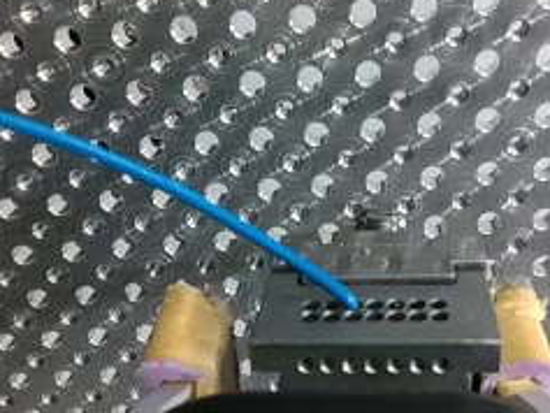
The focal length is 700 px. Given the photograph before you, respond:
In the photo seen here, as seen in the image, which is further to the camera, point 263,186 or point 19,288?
point 19,288

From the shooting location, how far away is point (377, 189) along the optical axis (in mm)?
250

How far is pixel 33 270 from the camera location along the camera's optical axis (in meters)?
0.283

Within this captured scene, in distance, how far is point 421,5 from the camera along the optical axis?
22.1cm

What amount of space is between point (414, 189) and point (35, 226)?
0.143 m

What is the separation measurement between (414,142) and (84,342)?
0.516ft

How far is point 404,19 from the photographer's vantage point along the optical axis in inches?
8.80

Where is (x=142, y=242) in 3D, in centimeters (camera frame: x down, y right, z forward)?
(1.4, -5.0, 27.1)

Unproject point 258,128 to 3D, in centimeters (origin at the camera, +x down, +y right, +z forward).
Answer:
(-2.7, -0.6, 24.6)

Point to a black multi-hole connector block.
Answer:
[370,351]

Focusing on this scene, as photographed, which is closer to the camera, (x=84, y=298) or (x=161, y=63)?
(x=161, y=63)

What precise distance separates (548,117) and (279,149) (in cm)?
9.3

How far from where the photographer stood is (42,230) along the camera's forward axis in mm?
276

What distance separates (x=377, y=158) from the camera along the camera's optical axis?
0.245 meters

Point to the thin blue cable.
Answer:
(135,175)

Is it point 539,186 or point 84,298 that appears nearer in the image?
point 539,186

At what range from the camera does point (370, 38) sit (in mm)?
228

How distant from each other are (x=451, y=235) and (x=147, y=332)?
0.128m

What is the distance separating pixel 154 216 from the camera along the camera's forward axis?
0.266m
